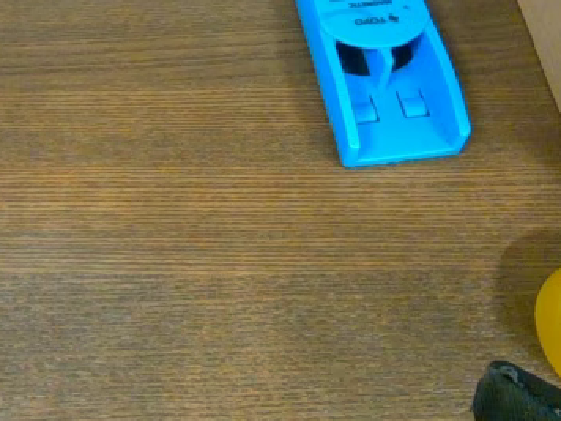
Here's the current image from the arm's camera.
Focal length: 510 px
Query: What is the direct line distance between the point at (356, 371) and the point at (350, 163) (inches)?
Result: about 3.3 in
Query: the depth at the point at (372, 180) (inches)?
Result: about 8.8 in
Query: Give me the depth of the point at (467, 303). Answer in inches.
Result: about 7.9 in
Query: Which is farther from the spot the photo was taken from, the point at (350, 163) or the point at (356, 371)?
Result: the point at (350, 163)
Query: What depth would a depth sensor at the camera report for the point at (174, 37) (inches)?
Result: about 10.2 in
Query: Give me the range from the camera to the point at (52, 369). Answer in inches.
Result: about 7.1 in
